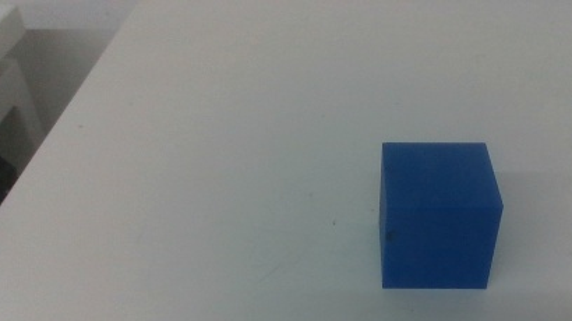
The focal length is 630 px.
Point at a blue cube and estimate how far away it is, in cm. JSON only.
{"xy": [441, 201], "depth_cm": 25.7}
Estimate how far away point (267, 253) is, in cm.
31.1
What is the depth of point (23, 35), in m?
0.566
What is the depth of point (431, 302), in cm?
28.6
